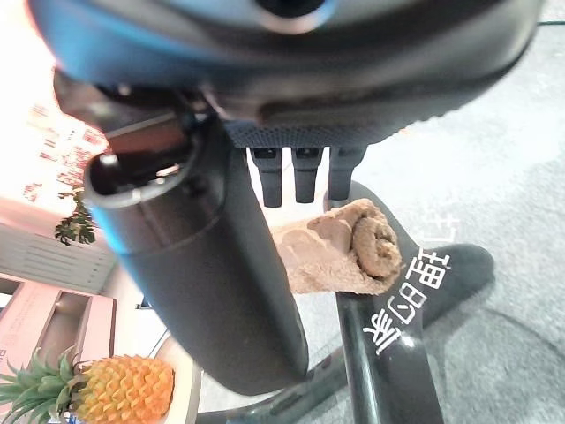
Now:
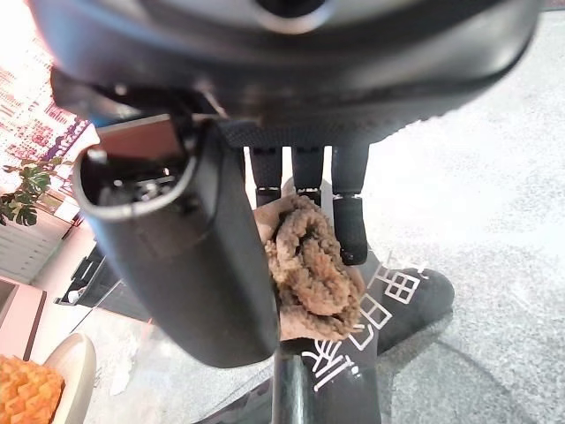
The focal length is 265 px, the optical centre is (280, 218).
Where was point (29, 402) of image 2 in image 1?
[155, 387]
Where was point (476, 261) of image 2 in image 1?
[514, 229]
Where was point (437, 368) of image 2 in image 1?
[485, 332]
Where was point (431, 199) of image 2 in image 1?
[463, 172]
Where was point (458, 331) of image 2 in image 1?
[502, 297]
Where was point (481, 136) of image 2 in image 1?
[509, 101]
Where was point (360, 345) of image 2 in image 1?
[406, 320]
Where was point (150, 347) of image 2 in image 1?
hidden
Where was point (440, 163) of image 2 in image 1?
[470, 135]
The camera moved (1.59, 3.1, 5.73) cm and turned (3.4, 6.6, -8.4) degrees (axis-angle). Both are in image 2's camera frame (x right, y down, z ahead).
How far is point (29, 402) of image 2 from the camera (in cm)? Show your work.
In image 1: (155, 387)
Lens distortion: small
Without the rotation = (155, 387) rotated by (-3.4, -6.6, 8.4) degrees = (81, 398)
Shift in x = 81 - 29 = 52 px
Pixels from centre = 81 - 280 = -199 px
Depth = (focal length * move right - pixels from centre * move ahead) / shift = (265 * 1.59 - (-199) * 5.73) / 52 = (421.35 - (-1140.27)) / 52 = 1561.62 / 52 = 30.0 cm
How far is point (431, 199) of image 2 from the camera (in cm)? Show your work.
In image 1: (463, 172)
Lens distortion: small
Without the rotation = (463, 172) rotated by (-3.4, -6.6, 8.4) degrees = (424, 214)
Shift in y = 214 - 199 = 15 px
Pixels from centre = 214 - 218 = -4 px
Depth = (focal length * move down - pixels from centre * move ahead) / shift = (265 * 3.1 - (-4) * 5.73) / 15 = (821.5 - (-22.92)) / 15 = 844.42 / 15 = 56.3 cm
